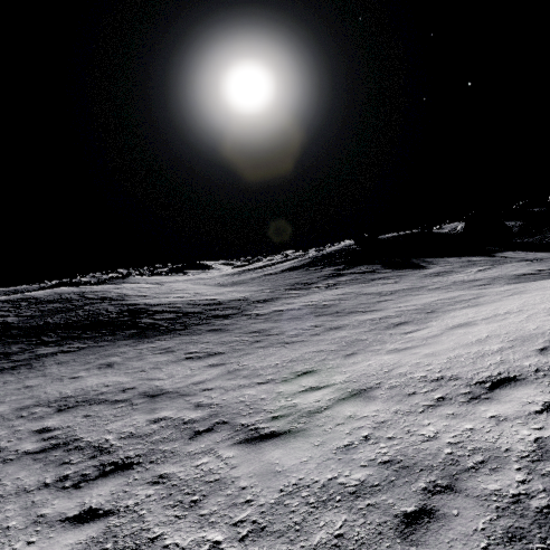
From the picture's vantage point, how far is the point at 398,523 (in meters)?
3.08

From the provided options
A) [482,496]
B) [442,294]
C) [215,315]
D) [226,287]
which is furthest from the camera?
[226,287]

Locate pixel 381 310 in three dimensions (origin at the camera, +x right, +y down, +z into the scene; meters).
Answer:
(4.08, 1.38, 13.47)

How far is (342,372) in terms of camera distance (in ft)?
25.3

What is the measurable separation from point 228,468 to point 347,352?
494 cm

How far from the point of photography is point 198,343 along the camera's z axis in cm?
1309

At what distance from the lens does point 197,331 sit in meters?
15.1

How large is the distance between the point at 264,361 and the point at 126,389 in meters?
3.64

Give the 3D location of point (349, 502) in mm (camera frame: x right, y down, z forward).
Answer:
(735, 2241, 3512)

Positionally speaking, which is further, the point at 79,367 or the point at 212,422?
the point at 79,367

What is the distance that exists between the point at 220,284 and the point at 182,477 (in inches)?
1047

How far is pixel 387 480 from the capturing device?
3634 mm

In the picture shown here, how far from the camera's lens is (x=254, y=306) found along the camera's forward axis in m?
18.9

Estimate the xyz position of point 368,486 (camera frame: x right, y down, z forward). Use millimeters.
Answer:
(955, 2164, 3632)

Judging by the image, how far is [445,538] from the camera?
281 cm

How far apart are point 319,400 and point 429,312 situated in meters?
6.59

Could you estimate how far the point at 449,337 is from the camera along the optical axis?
791cm

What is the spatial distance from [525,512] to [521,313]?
648cm

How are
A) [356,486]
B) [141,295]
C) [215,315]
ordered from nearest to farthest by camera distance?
[356,486]
[215,315]
[141,295]

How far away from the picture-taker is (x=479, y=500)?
3038 mm

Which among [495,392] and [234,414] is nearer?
[495,392]

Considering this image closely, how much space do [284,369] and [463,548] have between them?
6.23 metres

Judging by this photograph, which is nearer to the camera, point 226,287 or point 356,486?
point 356,486
